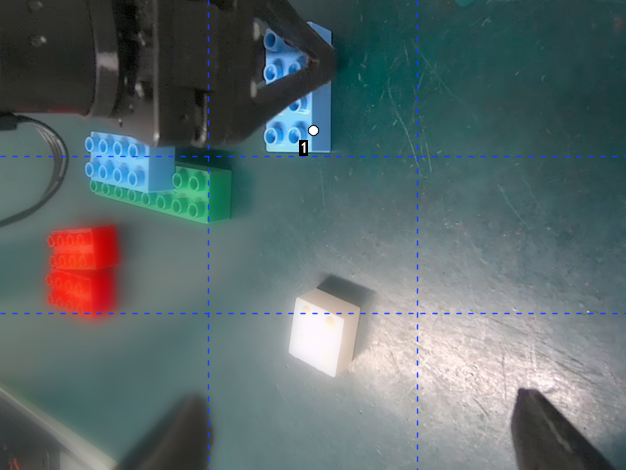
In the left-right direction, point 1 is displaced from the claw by 18 mm left.
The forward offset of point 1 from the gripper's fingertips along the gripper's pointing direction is 148 mm.
